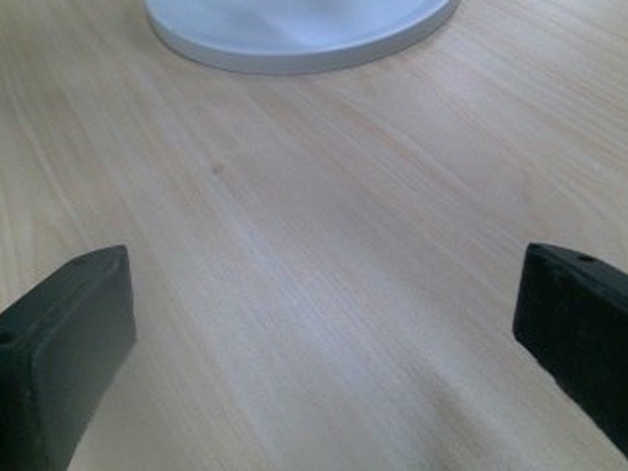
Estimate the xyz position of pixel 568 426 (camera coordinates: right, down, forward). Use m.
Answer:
(0.074, 0.056, 0.129)

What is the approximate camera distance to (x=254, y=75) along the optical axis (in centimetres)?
23.2

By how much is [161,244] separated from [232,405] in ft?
0.237

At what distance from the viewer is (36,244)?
17.5cm

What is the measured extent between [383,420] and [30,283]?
0.473 ft

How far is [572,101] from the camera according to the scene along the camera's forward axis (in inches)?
8.22

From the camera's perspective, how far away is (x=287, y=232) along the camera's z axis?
0.172 meters

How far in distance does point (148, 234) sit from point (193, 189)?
2.9cm

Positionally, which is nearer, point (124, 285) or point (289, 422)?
point (124, 285)

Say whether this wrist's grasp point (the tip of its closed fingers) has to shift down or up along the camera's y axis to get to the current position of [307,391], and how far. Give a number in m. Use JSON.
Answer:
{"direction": "down", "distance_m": 0.044}

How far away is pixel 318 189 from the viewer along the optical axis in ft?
0.605

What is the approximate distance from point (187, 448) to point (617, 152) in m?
0.205

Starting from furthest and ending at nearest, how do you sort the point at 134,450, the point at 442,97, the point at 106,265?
the point at 442,97 → the point at 134,450 → the point at 106,265

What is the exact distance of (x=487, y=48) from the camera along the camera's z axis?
23.6 centimetres

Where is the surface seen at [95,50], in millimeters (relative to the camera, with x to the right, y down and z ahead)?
(-136, -116, 256)

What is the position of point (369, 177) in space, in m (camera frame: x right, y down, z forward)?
(0.024, -0.025, 0.187)

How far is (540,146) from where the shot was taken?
193 millimetres

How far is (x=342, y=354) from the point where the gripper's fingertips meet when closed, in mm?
46

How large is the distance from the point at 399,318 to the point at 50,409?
0.369 ft

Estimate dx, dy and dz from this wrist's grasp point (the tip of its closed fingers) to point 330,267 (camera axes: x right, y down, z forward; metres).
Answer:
(0.005, 0.006, 0.049)

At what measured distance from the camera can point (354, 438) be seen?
0.129 m

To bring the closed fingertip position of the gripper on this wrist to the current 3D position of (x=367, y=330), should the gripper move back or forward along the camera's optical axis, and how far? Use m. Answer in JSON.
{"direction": "forward", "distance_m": 0.035}

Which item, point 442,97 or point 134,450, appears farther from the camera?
point 442,97

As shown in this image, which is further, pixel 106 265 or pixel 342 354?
pixel 342 354

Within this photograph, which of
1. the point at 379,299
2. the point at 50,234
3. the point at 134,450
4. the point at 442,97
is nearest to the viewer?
the point at 134,450

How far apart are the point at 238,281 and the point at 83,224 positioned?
0.077 meters

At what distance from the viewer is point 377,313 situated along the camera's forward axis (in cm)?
15.1
